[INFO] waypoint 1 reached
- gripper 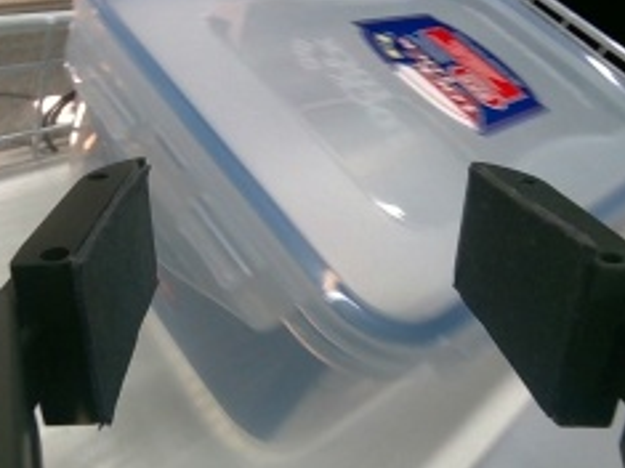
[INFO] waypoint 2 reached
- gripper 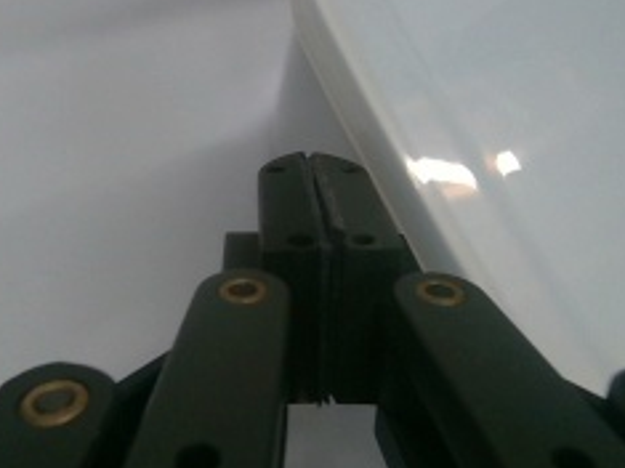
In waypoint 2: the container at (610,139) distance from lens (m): 0.18
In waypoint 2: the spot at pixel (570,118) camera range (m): 0.18
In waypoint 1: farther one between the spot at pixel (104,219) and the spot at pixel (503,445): spot at pixel (503,445)
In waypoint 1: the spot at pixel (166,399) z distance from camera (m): 0.34
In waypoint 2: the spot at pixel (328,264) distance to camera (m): 0.09
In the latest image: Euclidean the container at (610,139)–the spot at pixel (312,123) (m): 0.09
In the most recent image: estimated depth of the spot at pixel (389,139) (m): 0.14
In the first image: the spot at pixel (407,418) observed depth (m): 0.40
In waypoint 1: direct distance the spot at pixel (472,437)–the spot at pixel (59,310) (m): 0.41
